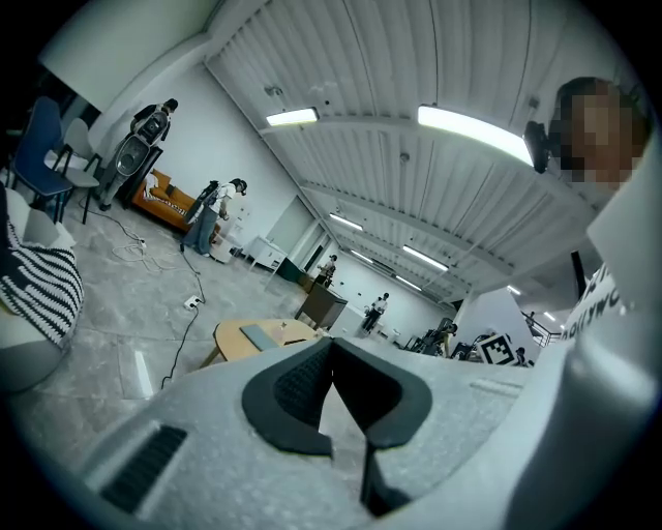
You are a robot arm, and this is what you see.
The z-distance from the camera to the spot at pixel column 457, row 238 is 2.51 m.
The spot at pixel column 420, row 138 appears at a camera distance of 1.46 m.
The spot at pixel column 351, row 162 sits 2.64 m from the camera.
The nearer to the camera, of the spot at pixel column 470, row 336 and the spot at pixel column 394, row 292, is the spot at pixel column 470, row 336.
